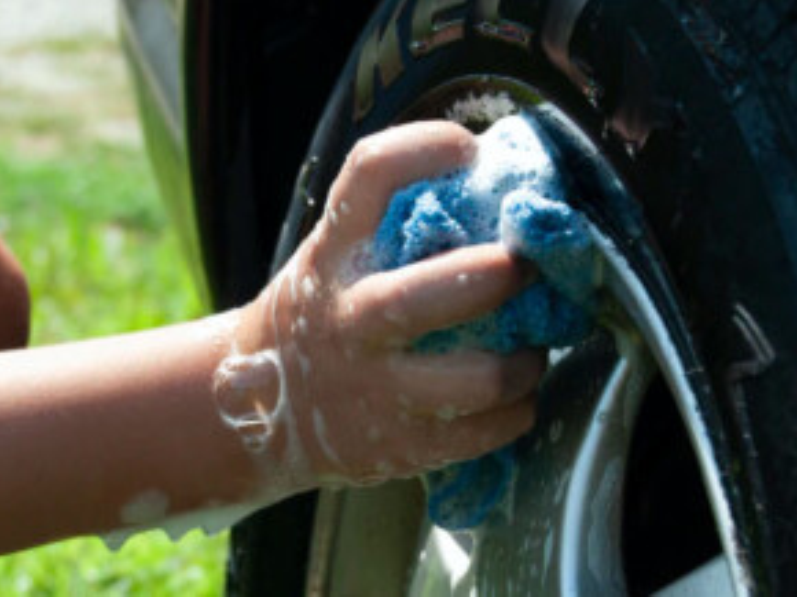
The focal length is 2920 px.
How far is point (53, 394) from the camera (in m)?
1.129
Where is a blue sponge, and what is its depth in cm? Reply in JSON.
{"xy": [531, 315], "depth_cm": 107.0}
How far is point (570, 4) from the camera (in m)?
1.054
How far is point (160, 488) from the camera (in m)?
1.146
